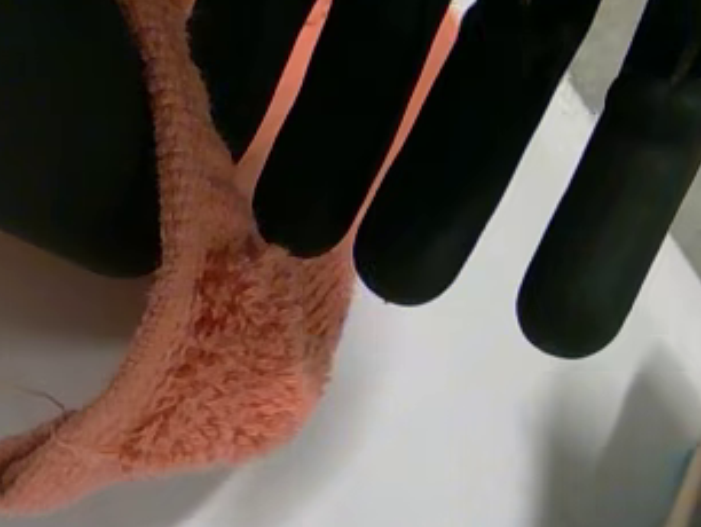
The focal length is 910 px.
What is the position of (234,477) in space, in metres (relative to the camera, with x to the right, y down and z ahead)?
(-0.025, 0.046, 0.190)

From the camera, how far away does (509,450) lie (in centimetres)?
28.6

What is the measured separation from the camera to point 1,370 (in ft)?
0.523

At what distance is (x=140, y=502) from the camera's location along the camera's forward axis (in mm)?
168

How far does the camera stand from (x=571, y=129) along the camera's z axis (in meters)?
0.568

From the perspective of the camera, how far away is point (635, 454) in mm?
367

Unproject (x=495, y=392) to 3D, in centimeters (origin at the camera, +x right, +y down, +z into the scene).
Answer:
(4.8, 4.3, 30.0)

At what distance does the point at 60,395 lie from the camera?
0.167m

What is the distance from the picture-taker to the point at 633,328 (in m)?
0.452

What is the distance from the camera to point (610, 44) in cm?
62.5

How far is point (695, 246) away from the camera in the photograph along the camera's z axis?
24.94 inches
